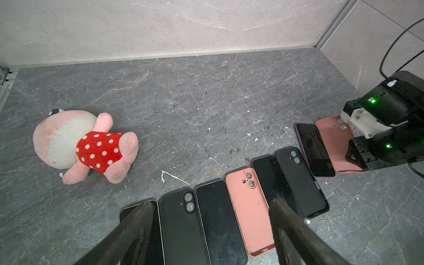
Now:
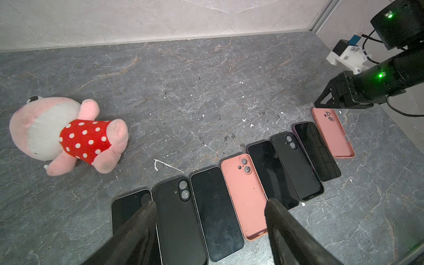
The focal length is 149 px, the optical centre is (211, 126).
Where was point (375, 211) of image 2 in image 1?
[384, 232]
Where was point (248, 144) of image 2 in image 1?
[253, 159]
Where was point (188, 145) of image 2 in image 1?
[194, 157]
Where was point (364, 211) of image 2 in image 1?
[372, 232]
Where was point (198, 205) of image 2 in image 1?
[203, 217]
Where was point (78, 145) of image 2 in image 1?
[92, 155]
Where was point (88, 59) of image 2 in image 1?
[104, 73]
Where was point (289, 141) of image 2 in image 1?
[294, 156]
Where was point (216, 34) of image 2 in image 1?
[223, 50]
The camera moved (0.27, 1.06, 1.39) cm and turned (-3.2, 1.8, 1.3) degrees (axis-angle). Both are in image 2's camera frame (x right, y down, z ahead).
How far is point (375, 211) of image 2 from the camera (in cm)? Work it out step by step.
Match in image 1: (384, 232)
Lens distortion: small, but non-square pixels can throw off triangulation
Depth ≈ 34.4 cm
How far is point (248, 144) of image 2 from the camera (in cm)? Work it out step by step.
Match in image 1: (253, 159)
Lens distortion: small
Without the rotation = (253, 159) rotated by (3.2, -1.8, -1.3) degrees = (248, 149)
Shift in y = 149 − 144 = 5 px, too small to triangulate
Depth ≈ 37.3 cm
